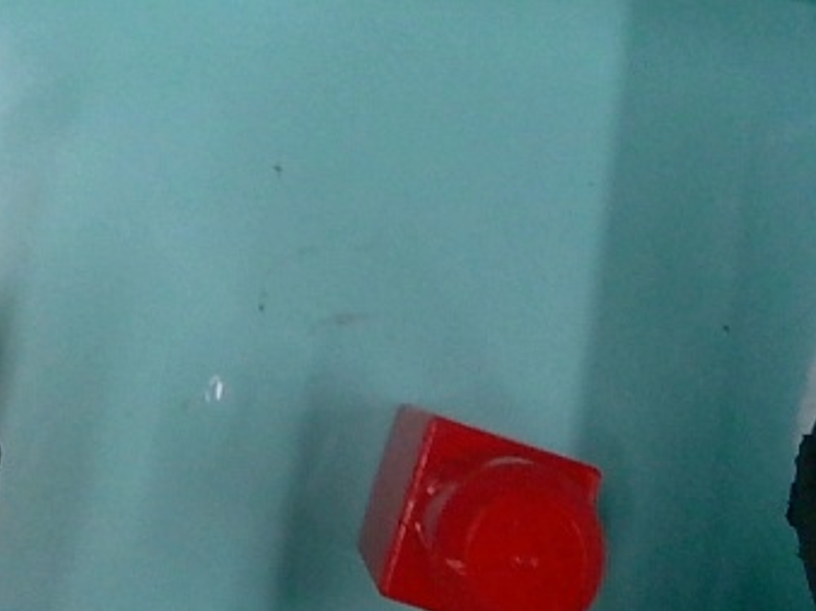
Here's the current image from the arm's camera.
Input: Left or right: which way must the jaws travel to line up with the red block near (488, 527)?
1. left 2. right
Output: 2
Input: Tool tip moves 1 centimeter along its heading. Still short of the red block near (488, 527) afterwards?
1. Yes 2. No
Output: 1
